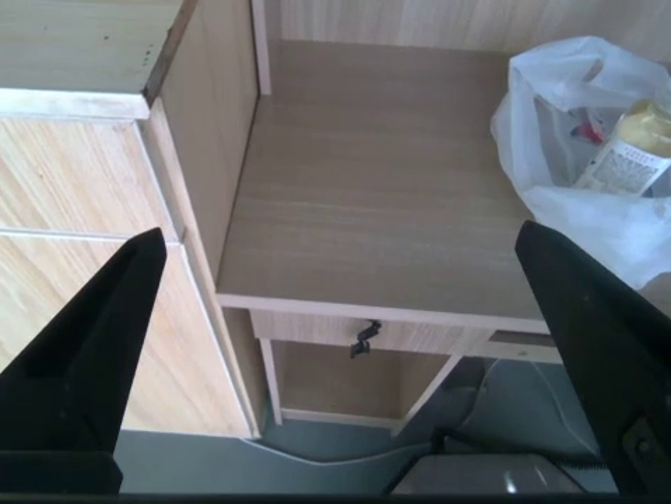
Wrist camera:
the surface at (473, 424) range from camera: 1142 mm.
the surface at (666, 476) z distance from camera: 83 mm.
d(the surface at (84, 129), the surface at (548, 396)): 1219 mm.
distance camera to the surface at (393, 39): 757 mm.
